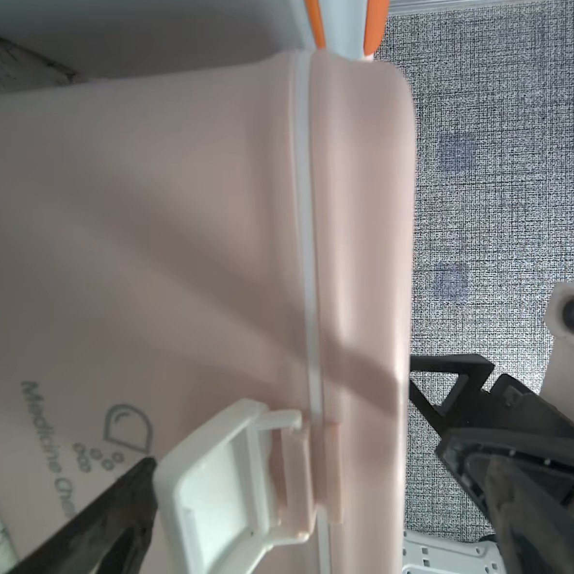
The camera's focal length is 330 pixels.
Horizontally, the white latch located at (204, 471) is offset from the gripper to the left.
